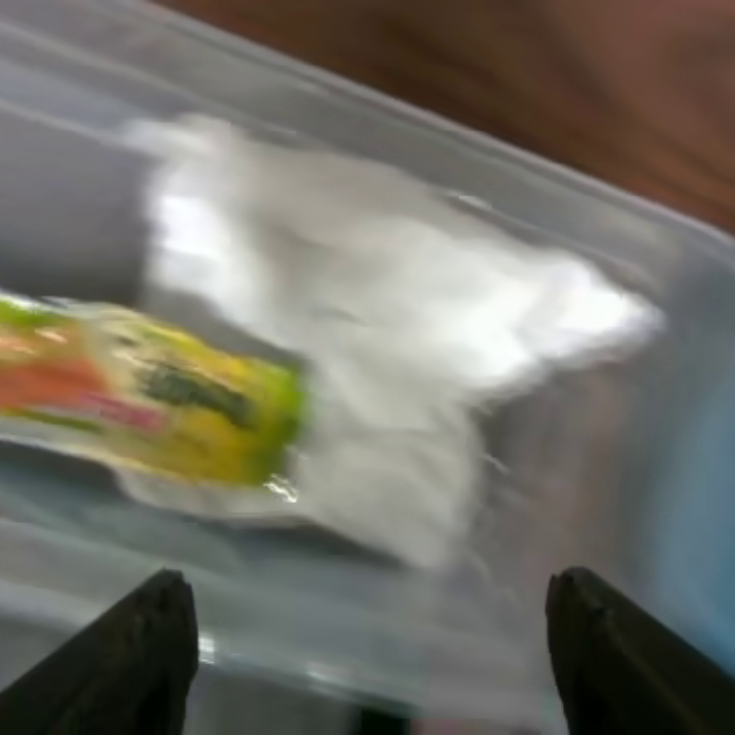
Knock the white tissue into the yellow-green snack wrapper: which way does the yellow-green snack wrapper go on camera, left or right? left
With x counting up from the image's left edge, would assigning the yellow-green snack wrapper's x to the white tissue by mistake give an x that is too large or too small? too small
